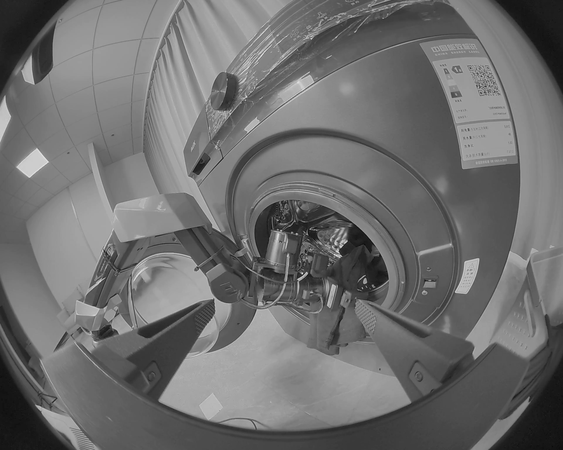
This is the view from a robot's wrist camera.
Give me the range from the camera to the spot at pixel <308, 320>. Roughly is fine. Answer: Approx. 38 centimeters
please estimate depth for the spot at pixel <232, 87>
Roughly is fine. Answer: Approx. 16 centimeters
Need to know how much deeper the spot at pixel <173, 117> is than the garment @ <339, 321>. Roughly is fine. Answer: Approx. 96 centimeters
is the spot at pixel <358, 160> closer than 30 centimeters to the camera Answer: Yep
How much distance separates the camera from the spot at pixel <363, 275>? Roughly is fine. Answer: Approx. 35 centimeters
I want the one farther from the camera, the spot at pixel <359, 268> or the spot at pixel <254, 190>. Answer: The spot at pixel <359, 268>
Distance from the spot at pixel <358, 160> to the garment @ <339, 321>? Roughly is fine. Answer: Approx. 30 centimeters
